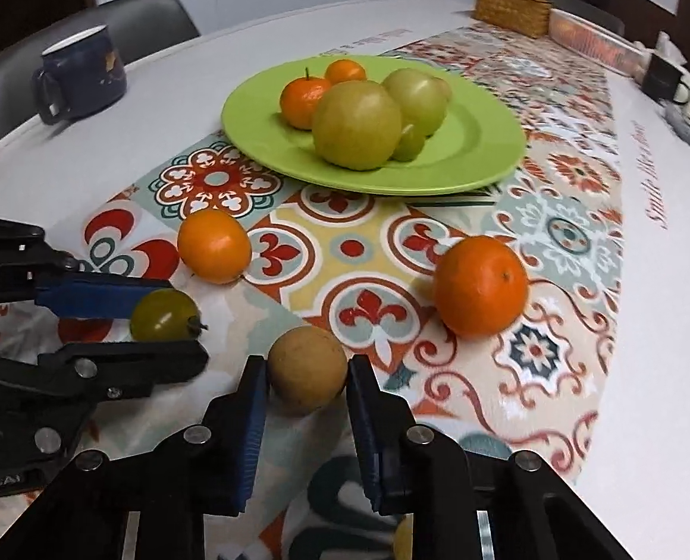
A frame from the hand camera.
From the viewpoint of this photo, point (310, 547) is 3.8 inches away.
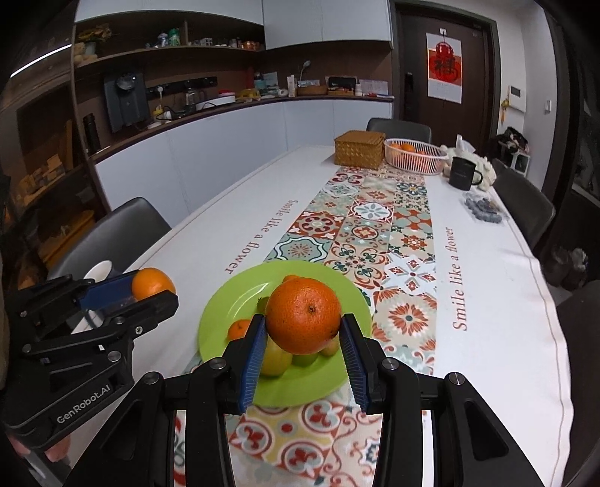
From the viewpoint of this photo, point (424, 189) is 23.3 inches away.
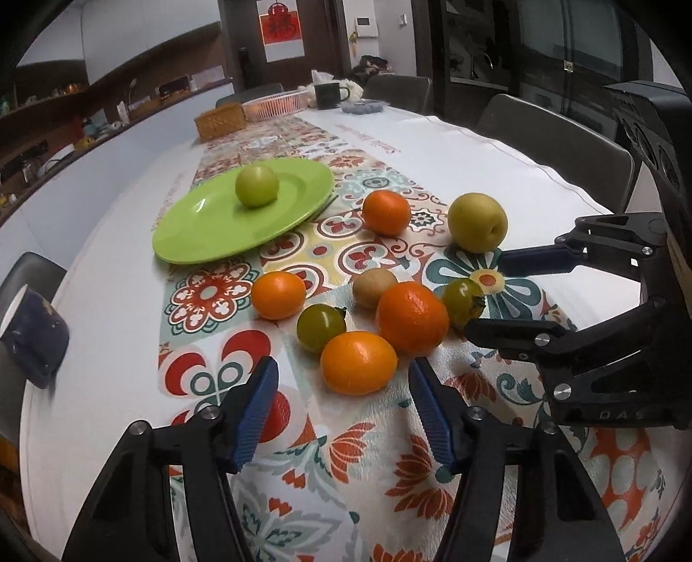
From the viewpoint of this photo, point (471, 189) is 10.7 inches away.
